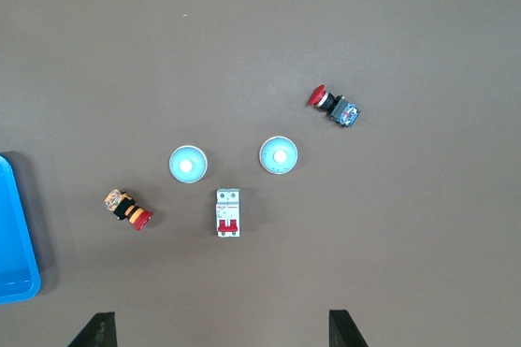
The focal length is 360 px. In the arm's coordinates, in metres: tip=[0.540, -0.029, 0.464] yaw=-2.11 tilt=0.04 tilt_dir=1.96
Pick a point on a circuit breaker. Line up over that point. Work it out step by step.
Circuit breaker: at (228, 213)
Spot straight below the gripper: (244, 179)
Gap right in the image ≈ -0.024 m
Gap up in the image ≈ -0.046 m
Image right, in the arm's axes = (cos(yaw), sin(yaw)) = (cos(-2.11), sin(-2.11)) = (-0.513, -0.858)
Image up, in the arm's axes = (-sin(yaw), cos(yaw)) = (0.858, -0.513)
Move = gap right × image right + gap up × image up = -0.024 × (-0.513, -0.858) + (-0.046) × (0.858, -0.513) = (-0.027, 0.044) m
Goal = tip + move = (0.540, -0.029) + (-0.027, 0.044) = (0.513, 0.015) m
Length of the move = √((-0.027)² + 0.044²) = 0.052 m
Already lined up (within 0.02 m)? 0.052 ≥ 0.02, so no
